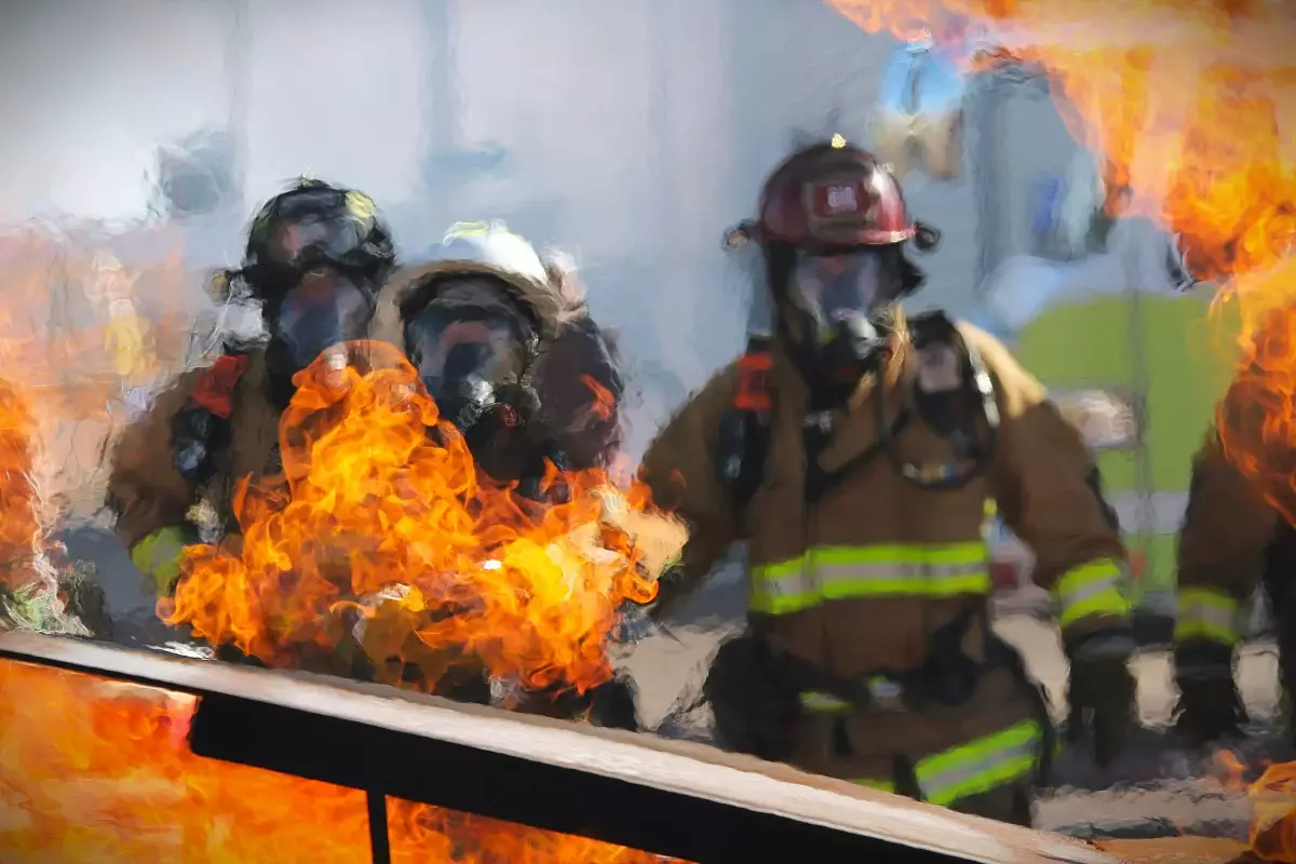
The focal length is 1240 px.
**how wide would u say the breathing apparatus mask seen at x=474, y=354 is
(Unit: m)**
0.22

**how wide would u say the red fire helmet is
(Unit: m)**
0.23

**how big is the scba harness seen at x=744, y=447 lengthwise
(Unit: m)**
0.75

